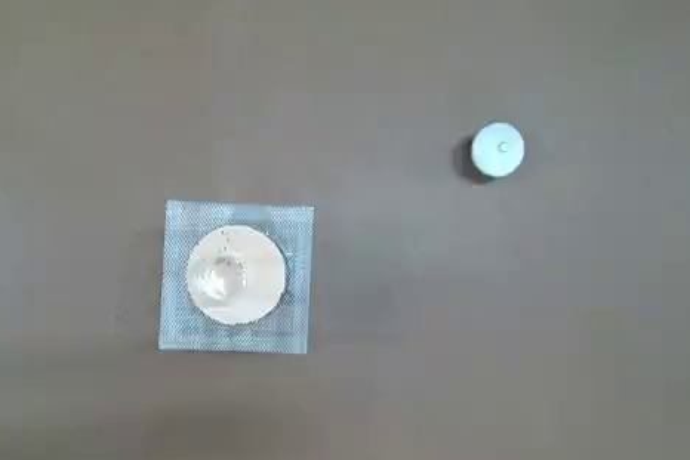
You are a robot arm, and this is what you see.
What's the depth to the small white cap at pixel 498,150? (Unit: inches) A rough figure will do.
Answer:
Close to 22 in.
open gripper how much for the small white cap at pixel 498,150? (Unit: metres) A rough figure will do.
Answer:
I'd put it at 0.05 m.
